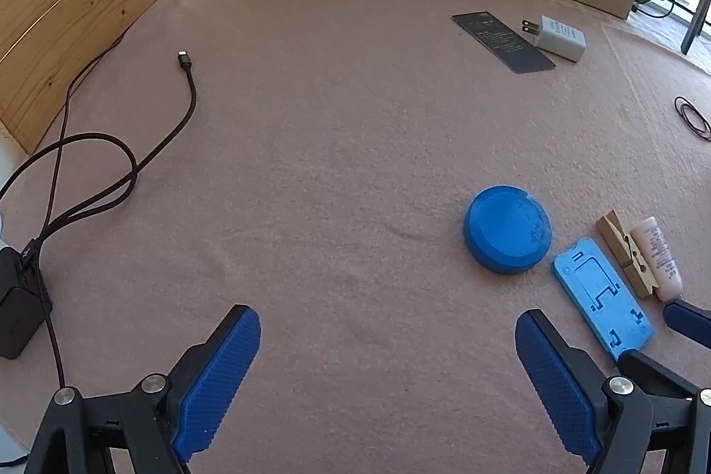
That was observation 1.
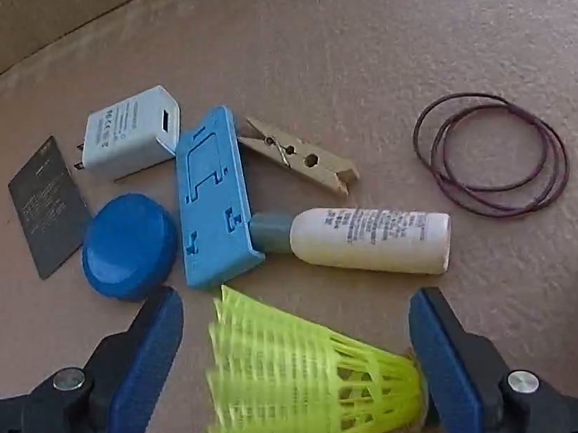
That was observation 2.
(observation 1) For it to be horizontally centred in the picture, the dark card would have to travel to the left.
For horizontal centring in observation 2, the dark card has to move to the right.
